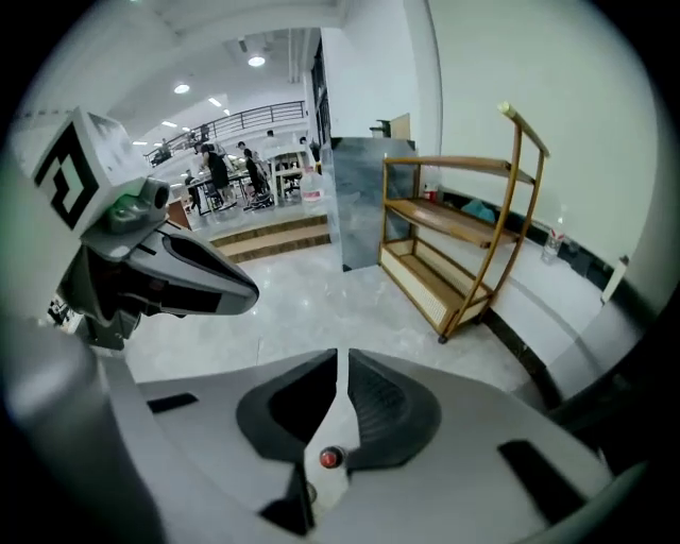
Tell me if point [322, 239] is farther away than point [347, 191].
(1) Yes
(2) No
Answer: (1)
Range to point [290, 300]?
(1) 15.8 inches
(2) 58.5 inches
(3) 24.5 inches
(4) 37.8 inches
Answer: (4)
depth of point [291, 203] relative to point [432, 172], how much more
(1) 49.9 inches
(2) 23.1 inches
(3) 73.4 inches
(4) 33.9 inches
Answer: (1)
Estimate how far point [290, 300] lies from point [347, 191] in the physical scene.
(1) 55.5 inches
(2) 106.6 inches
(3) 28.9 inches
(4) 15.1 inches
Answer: (3)
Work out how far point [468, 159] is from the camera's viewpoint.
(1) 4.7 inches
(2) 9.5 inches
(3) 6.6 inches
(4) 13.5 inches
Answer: (4)
